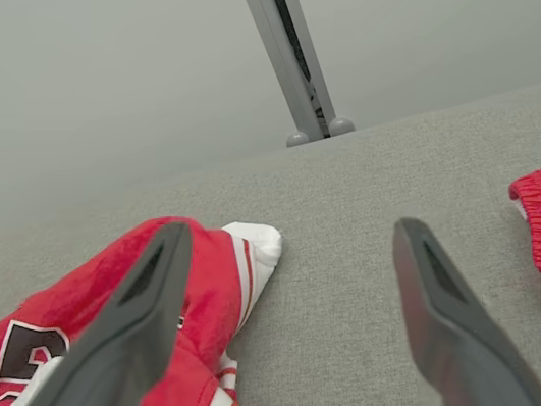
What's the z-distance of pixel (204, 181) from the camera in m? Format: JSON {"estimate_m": 0.51}
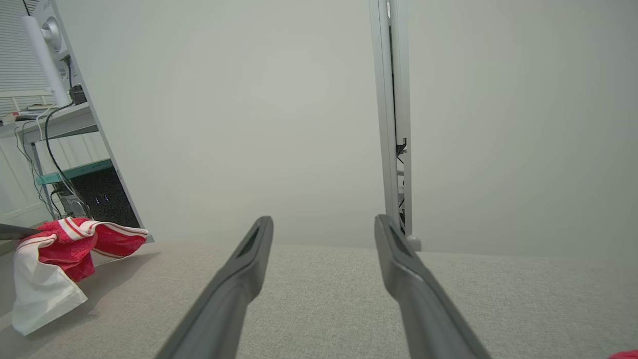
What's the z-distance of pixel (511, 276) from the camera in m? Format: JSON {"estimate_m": 0.31}
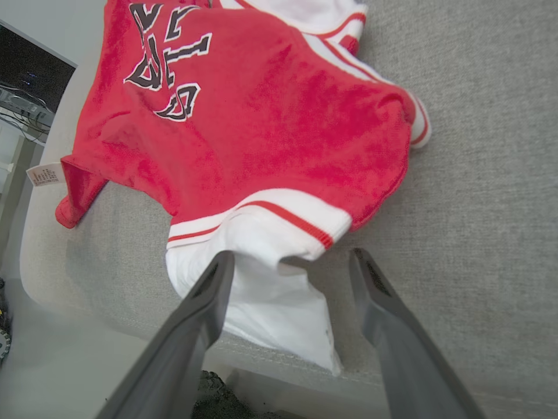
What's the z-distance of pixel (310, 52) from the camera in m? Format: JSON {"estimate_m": 0.11}
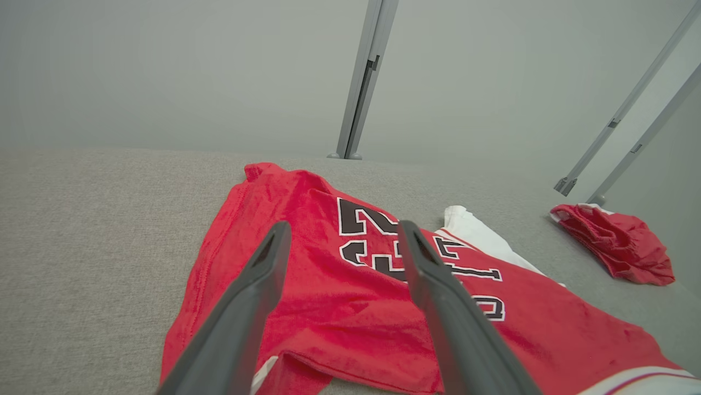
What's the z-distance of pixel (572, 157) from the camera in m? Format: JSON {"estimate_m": 1.05}
